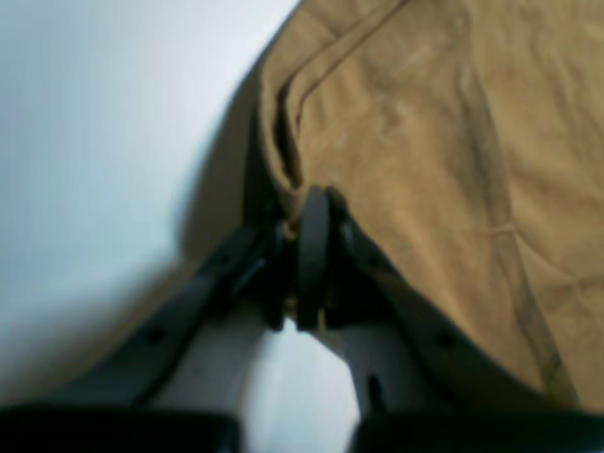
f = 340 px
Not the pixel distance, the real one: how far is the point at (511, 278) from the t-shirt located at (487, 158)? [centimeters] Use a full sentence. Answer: Between the point at (511, 278) and the t-shirt located at (487, 158), the distance is 6.6 cm.
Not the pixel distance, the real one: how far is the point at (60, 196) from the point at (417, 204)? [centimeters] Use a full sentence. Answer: The distance of the point at (60, 196) from the point at (417, 204) is about 13.6 cm.
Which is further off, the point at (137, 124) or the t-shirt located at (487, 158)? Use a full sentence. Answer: Between the point at (137, 124) and the t-shirt located at (487, 158), the object deeper in the scene is the t-shirt located at (487, 158).
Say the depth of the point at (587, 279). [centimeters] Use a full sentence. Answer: From the viewpoint of this photo, the point at (587, 279) is 21.0 cm away.
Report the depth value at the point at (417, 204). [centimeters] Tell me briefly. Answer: The camera depth at the point at (417, 204) is 15.7 cm.
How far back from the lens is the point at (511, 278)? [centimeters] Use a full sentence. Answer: The estimated depth of the point at (511, 278) from the camera is 18.1 cm.
